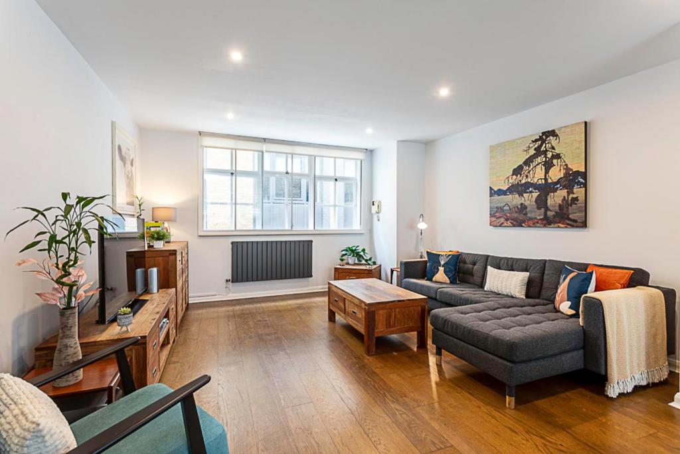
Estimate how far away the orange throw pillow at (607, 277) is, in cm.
276.4
